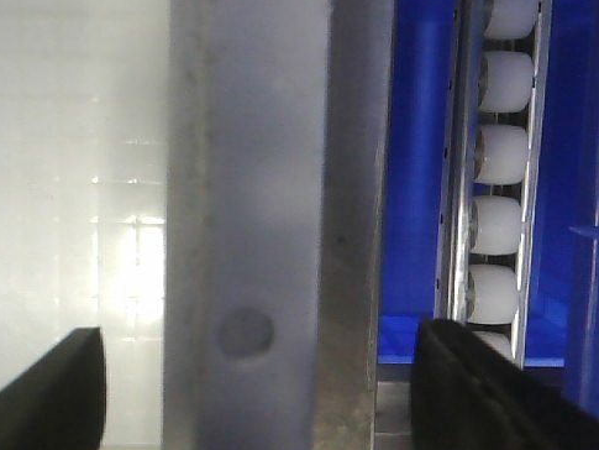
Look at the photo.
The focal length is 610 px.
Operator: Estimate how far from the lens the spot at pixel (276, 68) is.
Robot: 6.8 centimetres
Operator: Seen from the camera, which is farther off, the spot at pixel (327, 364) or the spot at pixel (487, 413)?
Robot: the spot at pixel (327, 364)
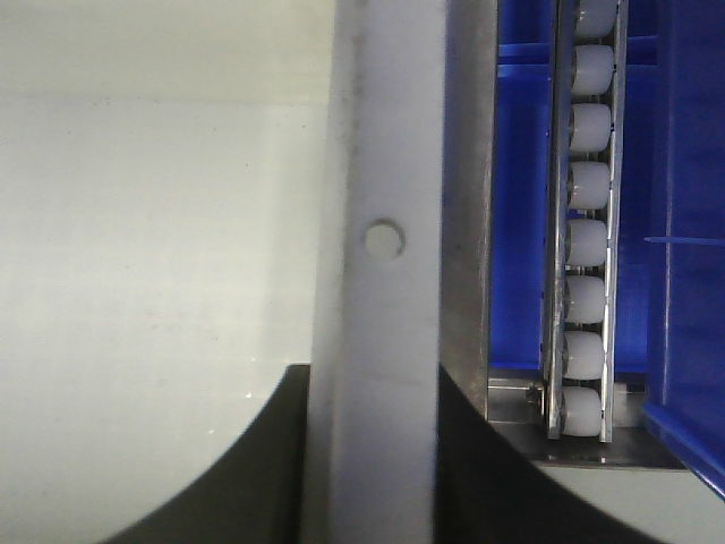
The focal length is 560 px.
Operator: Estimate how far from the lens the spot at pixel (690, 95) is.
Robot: 31.4 centimetres
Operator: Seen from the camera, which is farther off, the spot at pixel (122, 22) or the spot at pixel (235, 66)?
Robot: the spot at pixel (235, 66)
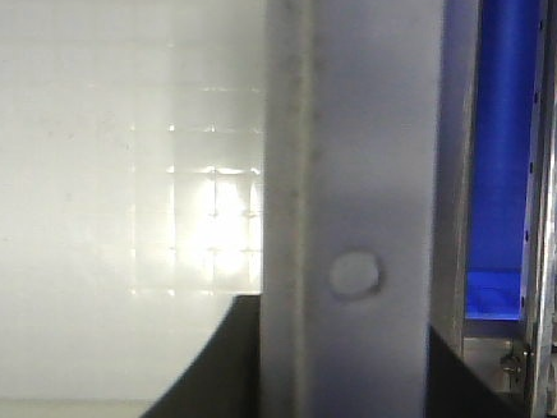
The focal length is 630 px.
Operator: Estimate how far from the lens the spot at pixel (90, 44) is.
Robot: 26.3 centimetres
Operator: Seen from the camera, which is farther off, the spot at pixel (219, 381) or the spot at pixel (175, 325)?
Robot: the spot at pixel (175, 325)
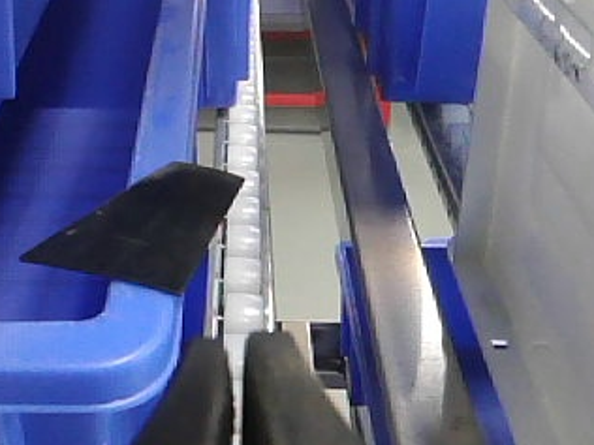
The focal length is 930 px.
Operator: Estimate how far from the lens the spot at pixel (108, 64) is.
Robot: 66.7 centimetres
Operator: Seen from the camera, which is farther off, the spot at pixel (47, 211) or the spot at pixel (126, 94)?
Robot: the spot at pixel (126, 94)
